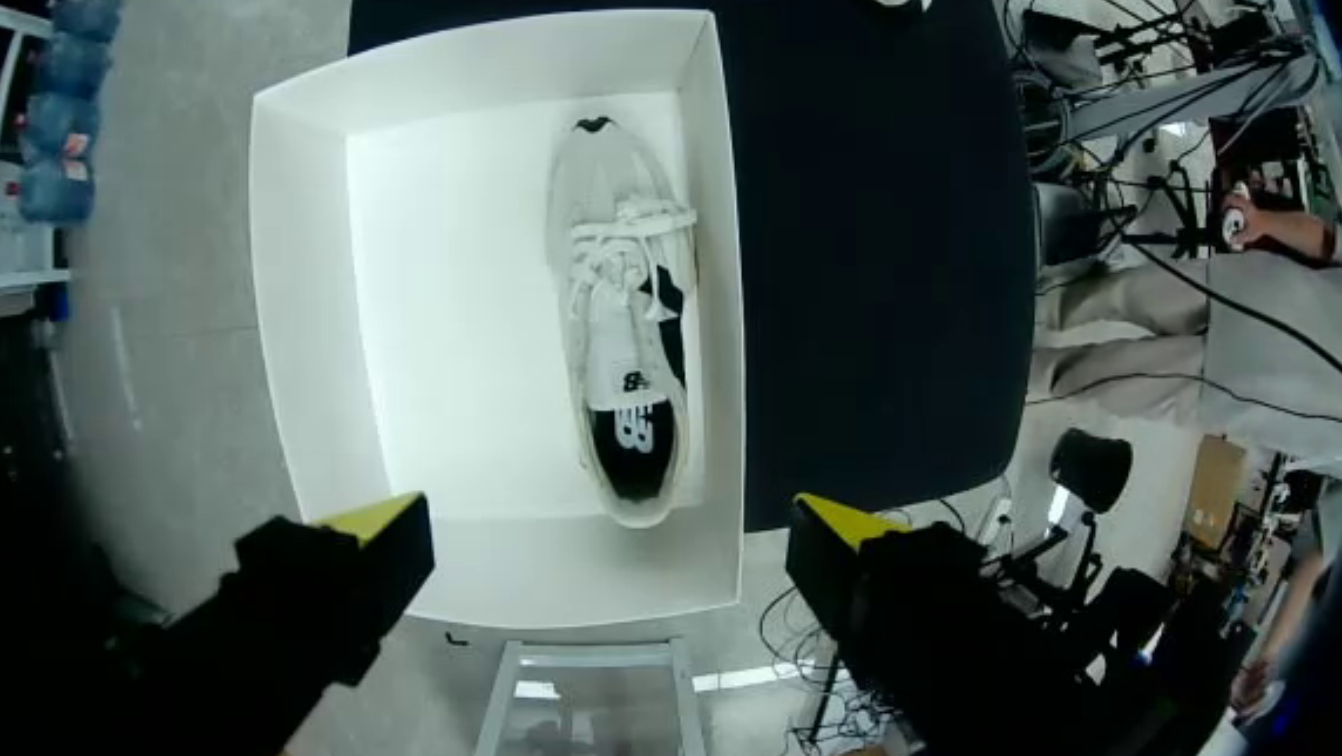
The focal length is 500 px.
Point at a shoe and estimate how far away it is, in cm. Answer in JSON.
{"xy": [622, 259], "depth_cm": 32.3}
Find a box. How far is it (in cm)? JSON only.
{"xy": [397, 158], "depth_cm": 38.7}
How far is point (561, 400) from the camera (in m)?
0.41
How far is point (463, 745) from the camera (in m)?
1.47
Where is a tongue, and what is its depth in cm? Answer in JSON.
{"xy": [618, 374], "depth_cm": 31.2}
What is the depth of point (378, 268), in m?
0.40
